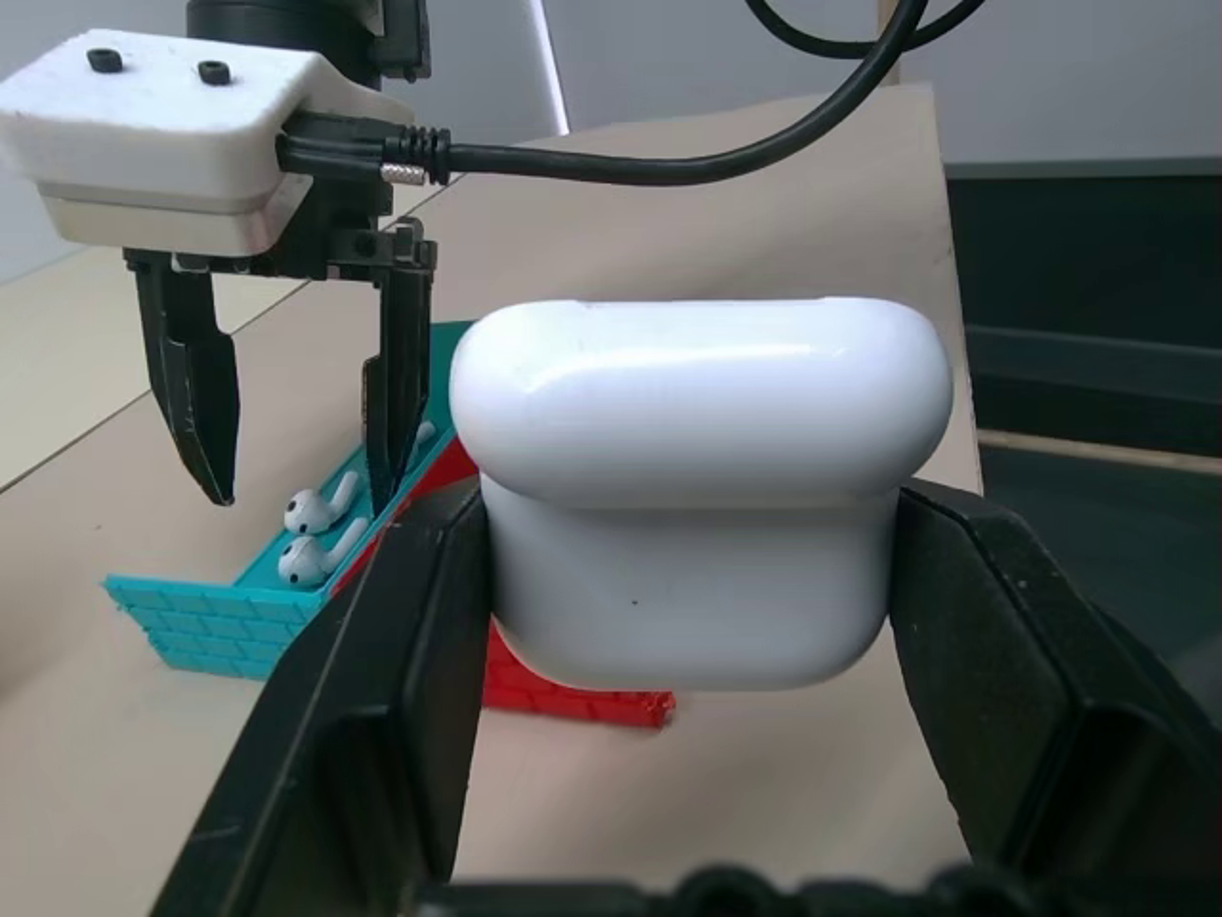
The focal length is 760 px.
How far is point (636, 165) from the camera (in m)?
0.141
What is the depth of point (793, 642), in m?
0.086
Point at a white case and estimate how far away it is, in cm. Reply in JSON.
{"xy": [699, 488], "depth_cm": 7.2}
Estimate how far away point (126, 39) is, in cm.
13.3
